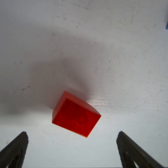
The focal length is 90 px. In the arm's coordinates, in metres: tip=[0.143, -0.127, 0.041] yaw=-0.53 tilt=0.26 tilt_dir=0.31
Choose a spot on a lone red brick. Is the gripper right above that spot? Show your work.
Lone red brick: pixel (76, 114)
Where the gripper would land: (68, 126)
Offset right in the image ≈ 0.009 m
Offset up in the image ≈ 0.013 m
Image right, in the arm's axes = (cos(yaw), sin(yaw)) = (cos(-0.53), sin(-0.53)) = (0.863, -0.506)
Image up, in the arm's axes = (-sin(yaw), cos(yaw)) = (0.506, 0.863)
Move = offset right × image right + offset up × image up = 0.009 × (0.863, -0.506) + 0.013 × (0.506, 0.863) = (0.014, 0.007) m
Target = tip + move = (0.143, -0.127) + (0.014, 0.007) = (0.157, -0.120) m
Length of the move = √(0.014² + 0.007²) = 0.016 m
Lined up (within 0.02 m)? 0.016 < 0.02, so yes
